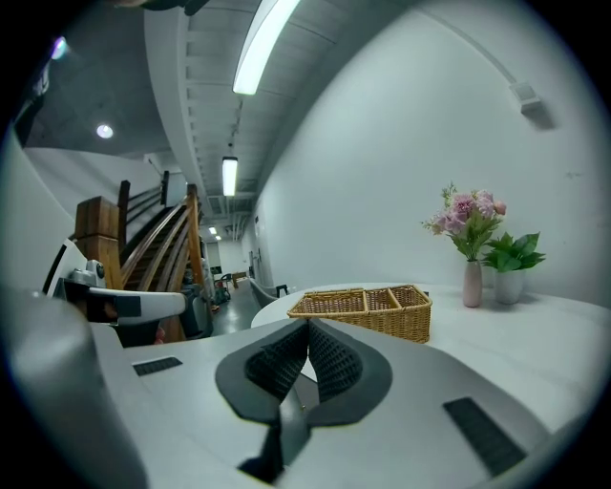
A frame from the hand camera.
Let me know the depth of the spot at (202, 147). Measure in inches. Around 66.6 in
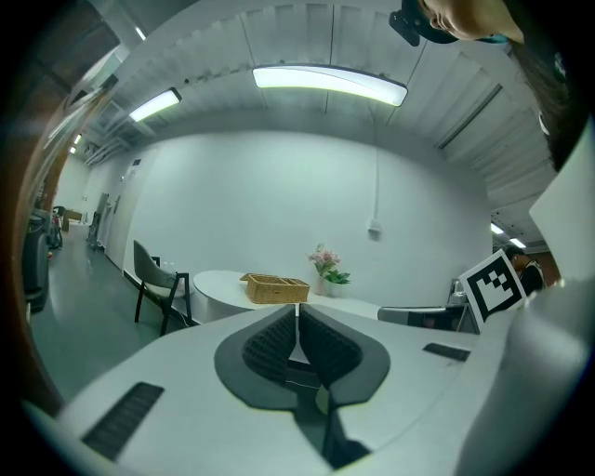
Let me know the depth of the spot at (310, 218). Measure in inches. Around 46.4 in
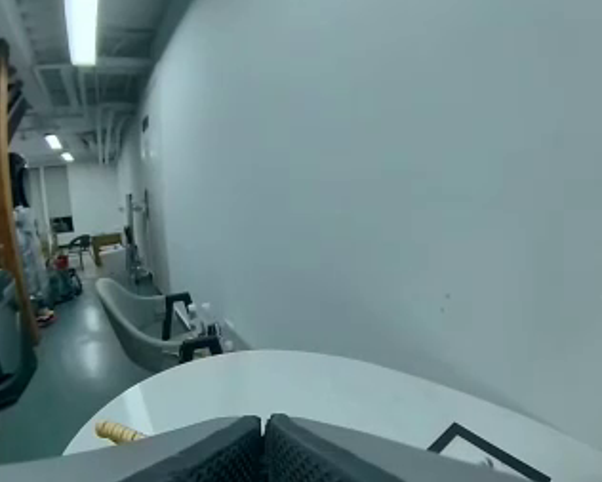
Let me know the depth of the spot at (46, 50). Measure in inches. Around 80.2 in
